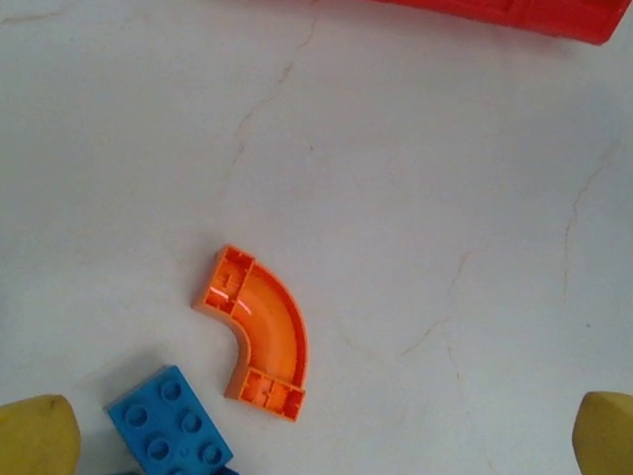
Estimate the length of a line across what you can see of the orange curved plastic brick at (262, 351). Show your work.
Real size ≈ 8.6 cm
Endpoints: (225, 246), (285, 417)
Apparent size = √((285 − 225)² + (417 − 246)²) = 181 px
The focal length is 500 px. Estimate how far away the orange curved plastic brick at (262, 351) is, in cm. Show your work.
Depth = focal length × real size ÷ apparent size = 500 × 8.6 ÷ 181 = 23.8 cm
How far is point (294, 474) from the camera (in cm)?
24.4
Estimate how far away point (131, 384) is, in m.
0.22
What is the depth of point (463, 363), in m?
0.31
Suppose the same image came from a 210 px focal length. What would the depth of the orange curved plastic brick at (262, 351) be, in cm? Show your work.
Depth = focal length × real size ÷ apparent size = 210 × 8.6 ÷ 181 = 10.0 cm
